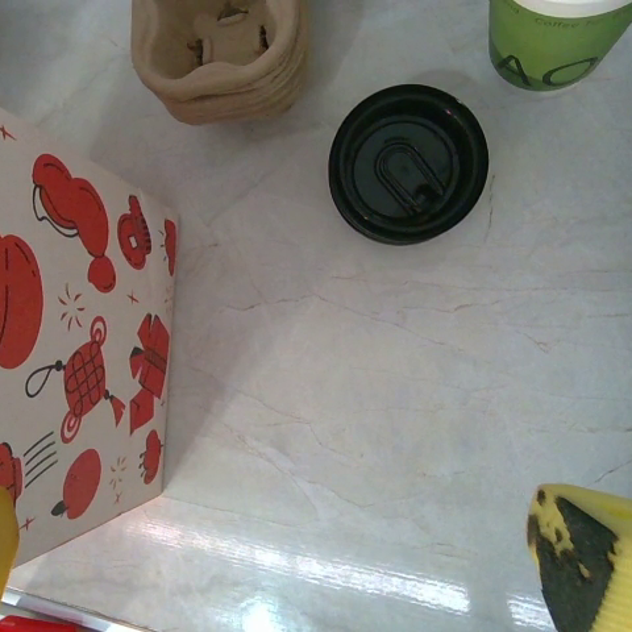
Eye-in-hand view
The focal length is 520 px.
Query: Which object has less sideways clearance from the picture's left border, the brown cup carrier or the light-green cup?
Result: The brown cup carrier.
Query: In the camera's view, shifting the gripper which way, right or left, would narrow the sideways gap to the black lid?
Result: Right.
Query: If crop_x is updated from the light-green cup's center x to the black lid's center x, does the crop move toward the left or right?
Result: Left.
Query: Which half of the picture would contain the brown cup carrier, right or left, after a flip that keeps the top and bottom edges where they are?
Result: Right.
